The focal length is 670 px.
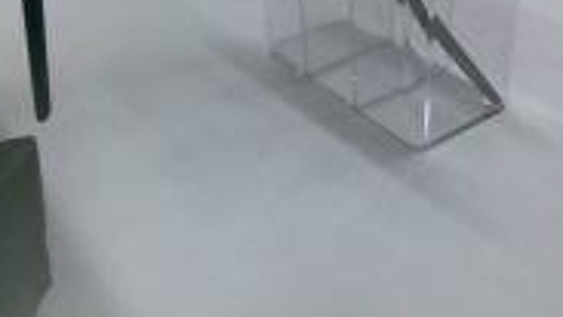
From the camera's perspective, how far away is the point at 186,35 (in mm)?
405

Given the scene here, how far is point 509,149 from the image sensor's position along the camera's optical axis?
288 millimetres

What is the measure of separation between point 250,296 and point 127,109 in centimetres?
14.6

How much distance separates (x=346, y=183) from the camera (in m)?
0.282

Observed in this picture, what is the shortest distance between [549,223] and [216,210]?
0.128m

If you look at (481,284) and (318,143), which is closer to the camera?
(481,284)

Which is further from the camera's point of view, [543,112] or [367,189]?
[543,112]

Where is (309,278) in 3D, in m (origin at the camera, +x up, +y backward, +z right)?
(-0.043, -0.242, 0.010)

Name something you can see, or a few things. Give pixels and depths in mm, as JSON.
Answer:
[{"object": "table", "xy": [158, 93], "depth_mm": 354}]

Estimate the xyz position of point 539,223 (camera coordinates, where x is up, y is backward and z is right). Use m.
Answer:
(-0.024, -0.253, 0.097)

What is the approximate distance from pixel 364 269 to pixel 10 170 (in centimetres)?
18.4

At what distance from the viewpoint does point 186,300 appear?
0.240 m

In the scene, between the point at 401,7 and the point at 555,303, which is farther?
the point at 401,7

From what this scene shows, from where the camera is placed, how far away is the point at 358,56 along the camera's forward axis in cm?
29.7

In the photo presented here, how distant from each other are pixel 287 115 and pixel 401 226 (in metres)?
0.093

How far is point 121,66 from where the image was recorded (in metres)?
0.383

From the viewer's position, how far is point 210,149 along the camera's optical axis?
0.310 m

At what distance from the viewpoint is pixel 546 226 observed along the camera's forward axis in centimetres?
25.1
